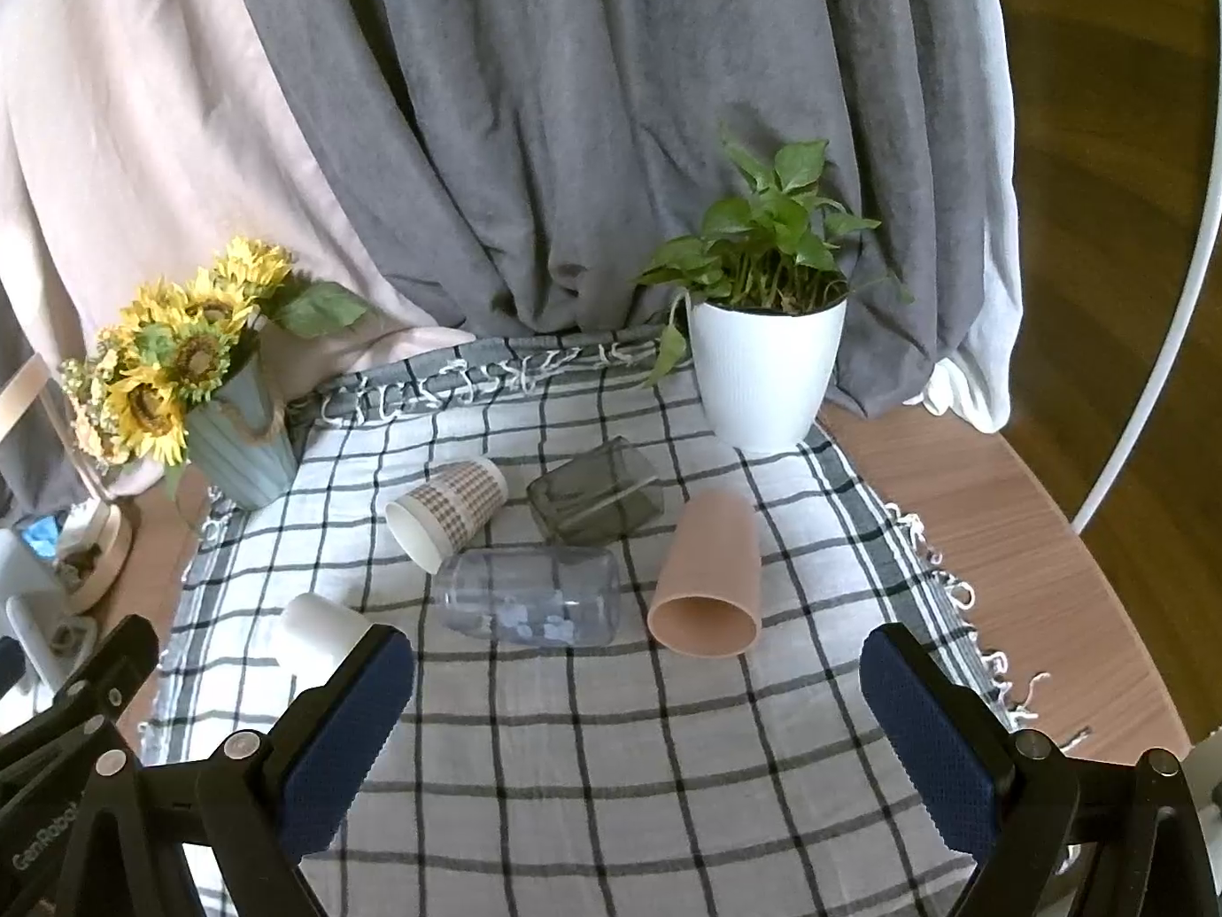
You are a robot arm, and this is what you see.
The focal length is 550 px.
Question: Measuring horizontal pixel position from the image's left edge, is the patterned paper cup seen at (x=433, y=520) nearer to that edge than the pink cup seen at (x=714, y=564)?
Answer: yes

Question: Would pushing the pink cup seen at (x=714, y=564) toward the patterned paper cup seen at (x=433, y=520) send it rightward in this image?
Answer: no

